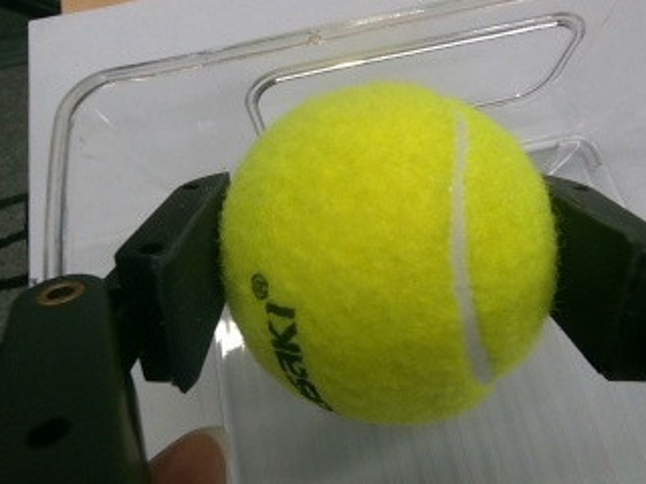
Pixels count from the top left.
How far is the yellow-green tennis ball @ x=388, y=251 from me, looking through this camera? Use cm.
About 7.0 cm
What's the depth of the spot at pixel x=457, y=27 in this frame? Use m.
About 0.182 m
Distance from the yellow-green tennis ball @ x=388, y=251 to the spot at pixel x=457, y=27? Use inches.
About 6.0 in
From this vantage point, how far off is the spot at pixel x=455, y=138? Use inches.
About 2.9 in
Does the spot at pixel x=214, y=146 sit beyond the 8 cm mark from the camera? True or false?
True
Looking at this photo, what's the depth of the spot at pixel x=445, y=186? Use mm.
About 70 mm
